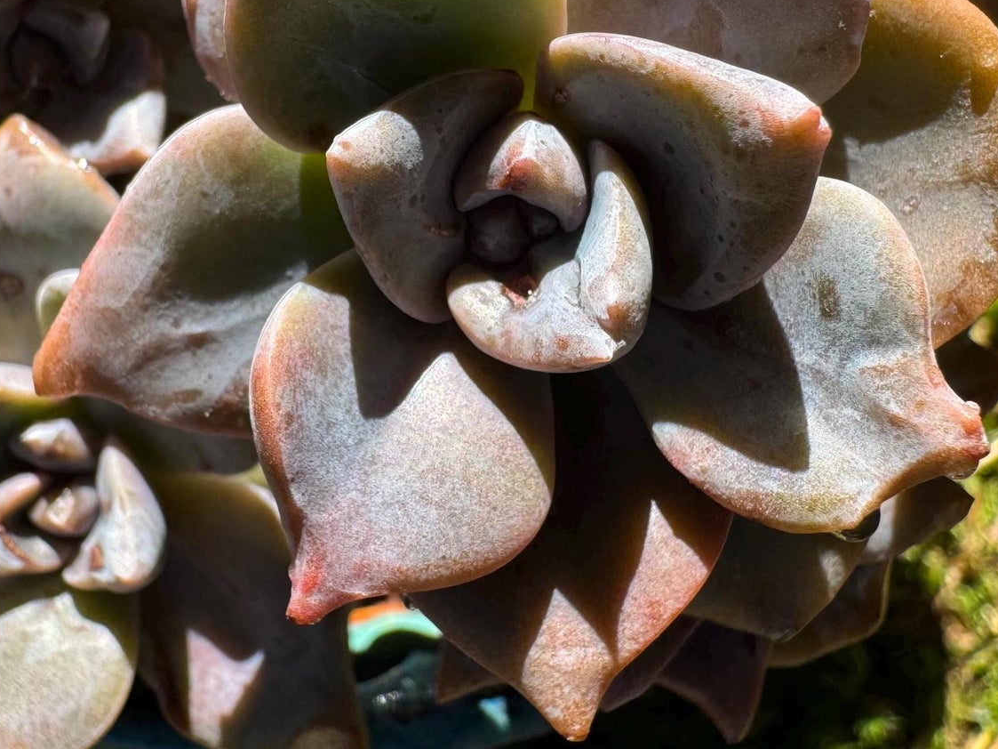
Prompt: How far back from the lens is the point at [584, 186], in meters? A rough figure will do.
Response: 0.18

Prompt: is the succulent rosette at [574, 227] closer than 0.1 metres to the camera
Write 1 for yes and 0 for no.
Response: 0

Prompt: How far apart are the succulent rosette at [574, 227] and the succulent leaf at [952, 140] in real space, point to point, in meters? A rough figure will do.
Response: 0.04

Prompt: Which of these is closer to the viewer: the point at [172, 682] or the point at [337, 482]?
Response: point at [337, 482]

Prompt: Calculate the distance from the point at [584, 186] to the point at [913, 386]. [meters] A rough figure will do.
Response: 0.03

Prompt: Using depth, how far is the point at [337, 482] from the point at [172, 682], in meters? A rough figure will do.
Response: 0.05

